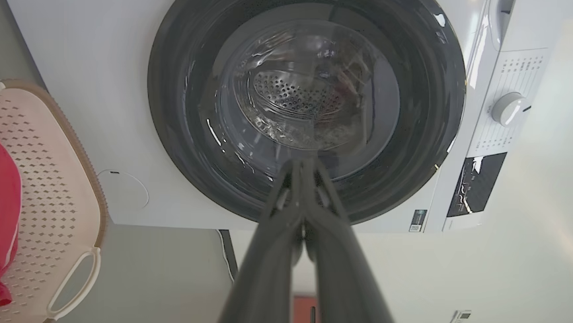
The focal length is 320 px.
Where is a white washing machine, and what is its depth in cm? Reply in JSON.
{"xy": [262, 27], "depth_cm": 48.8}
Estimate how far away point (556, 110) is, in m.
1.209
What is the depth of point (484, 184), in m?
0.684
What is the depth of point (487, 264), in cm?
168.6
